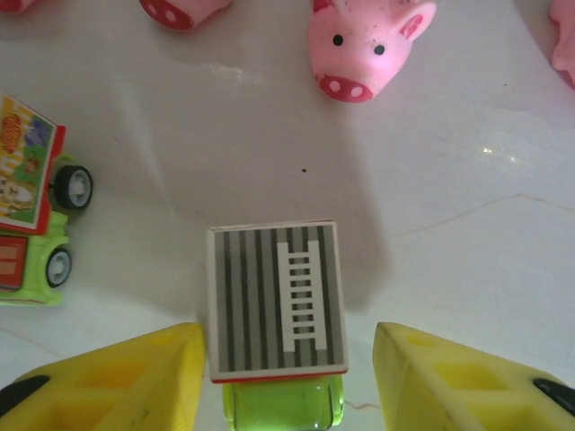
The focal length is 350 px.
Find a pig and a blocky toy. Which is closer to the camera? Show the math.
Pig: pixel (368, 49), depth: about 9.3 cm
Blocky toy: pixel (277, 301), depth: about 6.6 cm
Compare the depths: 6.6 < 9.3
Closer: blocky toy
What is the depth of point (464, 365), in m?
0.07
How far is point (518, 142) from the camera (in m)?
0.11
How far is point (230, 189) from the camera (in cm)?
10.8
